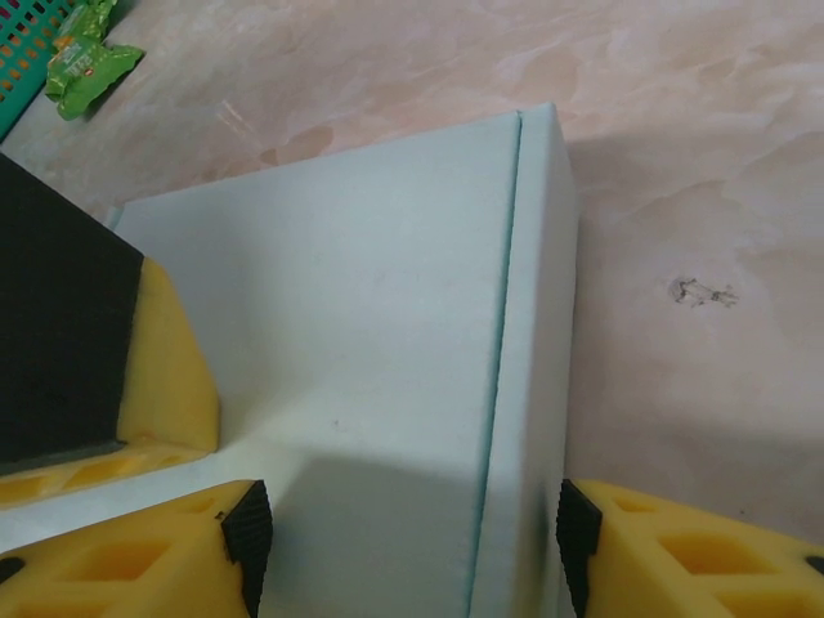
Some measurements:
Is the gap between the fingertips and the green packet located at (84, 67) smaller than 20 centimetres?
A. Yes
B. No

B.

